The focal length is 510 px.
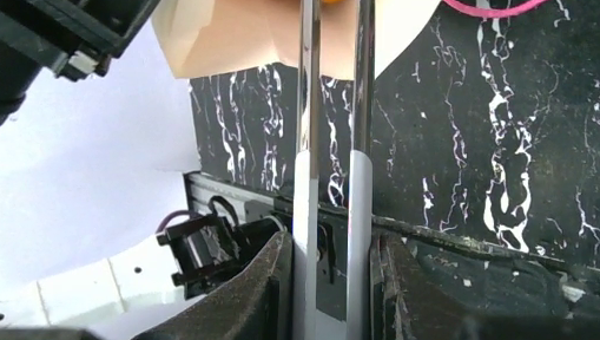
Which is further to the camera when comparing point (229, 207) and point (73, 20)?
point (229, 207)

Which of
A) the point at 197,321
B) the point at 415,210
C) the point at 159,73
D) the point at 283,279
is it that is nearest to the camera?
the point at 197,321

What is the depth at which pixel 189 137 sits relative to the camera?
35.15 inches

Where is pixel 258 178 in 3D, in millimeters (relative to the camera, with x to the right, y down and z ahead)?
(-52, 12, 686)

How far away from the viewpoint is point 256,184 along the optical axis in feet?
2.286

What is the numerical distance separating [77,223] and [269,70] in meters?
0.417

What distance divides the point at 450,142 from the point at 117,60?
23.59 inches

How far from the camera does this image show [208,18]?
0.273 m

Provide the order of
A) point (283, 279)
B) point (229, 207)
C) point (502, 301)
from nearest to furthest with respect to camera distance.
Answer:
point (283, 279), point (502, 301), point (229, 207)

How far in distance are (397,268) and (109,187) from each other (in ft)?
2.606

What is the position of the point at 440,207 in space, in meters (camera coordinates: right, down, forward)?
(0.116, 0.031, 0.412)

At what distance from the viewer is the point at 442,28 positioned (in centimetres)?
37.8

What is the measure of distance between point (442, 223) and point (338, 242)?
0.152 m

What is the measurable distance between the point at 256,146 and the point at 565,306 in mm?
440

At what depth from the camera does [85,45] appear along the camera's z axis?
9.40 inches

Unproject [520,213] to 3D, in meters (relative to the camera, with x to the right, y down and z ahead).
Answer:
(0.156, 0.030, 0.345)

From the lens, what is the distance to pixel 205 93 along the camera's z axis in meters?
0.784

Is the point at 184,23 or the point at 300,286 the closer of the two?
the point at 300,286

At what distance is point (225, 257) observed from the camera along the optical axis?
555 millimetres

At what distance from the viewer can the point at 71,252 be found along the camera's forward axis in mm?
820

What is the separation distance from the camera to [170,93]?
867 mm

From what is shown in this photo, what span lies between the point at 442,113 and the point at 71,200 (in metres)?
0.623

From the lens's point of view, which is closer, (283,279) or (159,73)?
(283,279)
